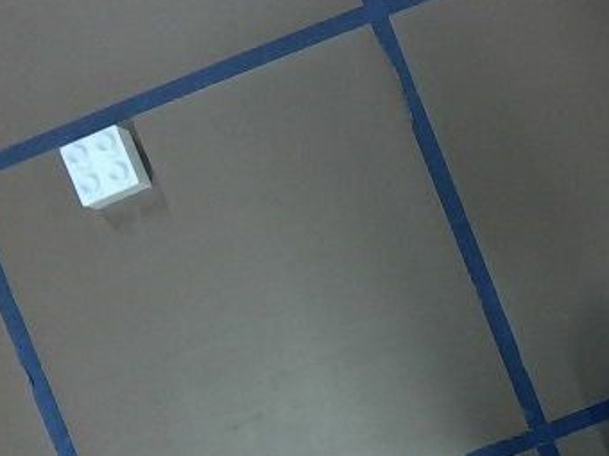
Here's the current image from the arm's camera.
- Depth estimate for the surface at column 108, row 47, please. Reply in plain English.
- About 47.2 cm.
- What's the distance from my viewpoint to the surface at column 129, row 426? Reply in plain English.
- 46.1 cm or so.
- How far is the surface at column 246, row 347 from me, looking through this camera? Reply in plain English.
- Roughly 45.2 cm from the viewpoint.
